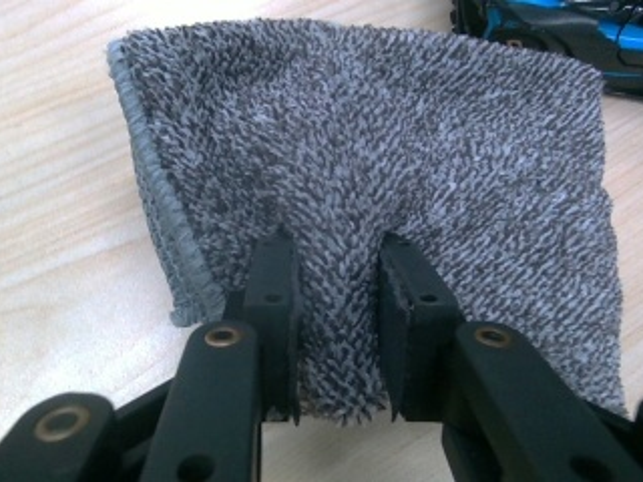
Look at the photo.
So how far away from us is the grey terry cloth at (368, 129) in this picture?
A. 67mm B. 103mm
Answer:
B
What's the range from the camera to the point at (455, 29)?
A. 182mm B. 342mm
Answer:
A
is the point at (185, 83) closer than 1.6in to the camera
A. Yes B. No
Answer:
B
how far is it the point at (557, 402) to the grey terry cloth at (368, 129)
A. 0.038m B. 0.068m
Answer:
B
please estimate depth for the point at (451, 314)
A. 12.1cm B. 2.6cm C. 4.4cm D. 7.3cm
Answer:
D
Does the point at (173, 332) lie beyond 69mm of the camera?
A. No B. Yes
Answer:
B
